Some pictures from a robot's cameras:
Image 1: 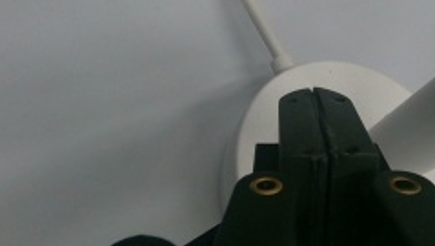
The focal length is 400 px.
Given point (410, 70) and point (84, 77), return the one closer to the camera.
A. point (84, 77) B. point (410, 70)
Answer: A
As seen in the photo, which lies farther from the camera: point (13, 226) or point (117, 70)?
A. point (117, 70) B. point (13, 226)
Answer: A
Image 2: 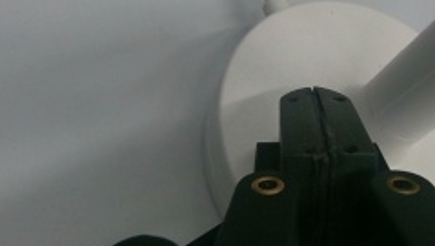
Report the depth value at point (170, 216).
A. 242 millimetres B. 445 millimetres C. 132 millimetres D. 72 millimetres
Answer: C
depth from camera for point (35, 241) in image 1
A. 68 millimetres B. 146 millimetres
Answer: B
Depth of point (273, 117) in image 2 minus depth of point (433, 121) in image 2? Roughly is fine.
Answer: 20 millimetres
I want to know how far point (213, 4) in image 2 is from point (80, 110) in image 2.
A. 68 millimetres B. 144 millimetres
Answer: A
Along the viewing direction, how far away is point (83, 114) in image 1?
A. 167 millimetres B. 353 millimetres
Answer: A
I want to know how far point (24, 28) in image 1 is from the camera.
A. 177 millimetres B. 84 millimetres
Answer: A
